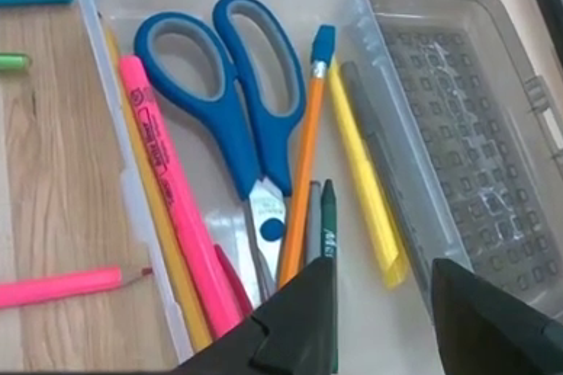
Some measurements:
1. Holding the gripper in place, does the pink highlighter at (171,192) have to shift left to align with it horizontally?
No.
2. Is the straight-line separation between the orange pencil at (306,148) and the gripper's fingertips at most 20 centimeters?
Yes.
